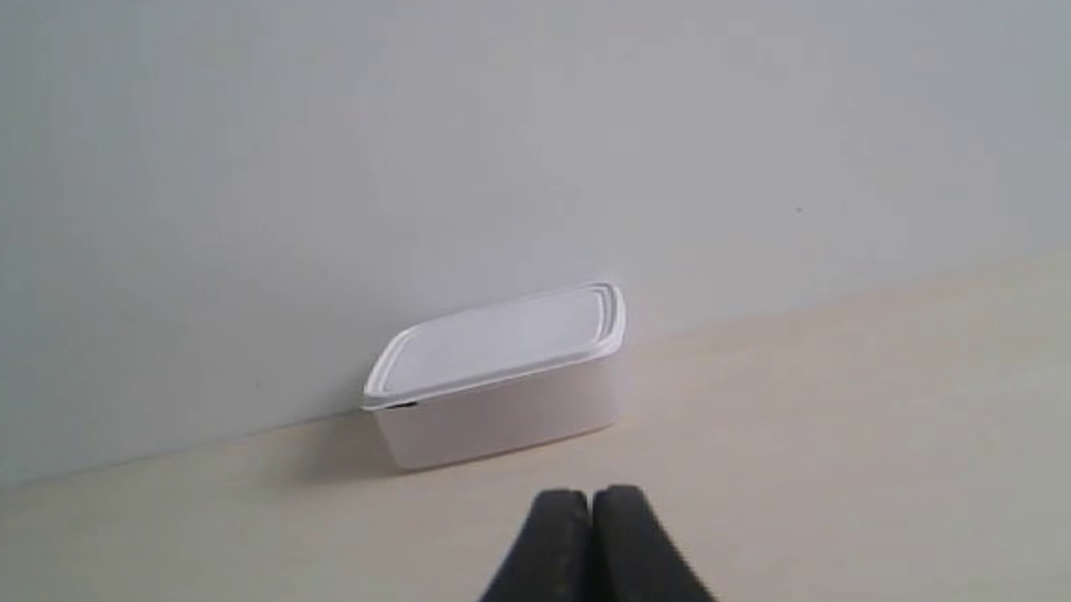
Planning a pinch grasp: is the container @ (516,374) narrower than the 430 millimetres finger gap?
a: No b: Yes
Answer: b
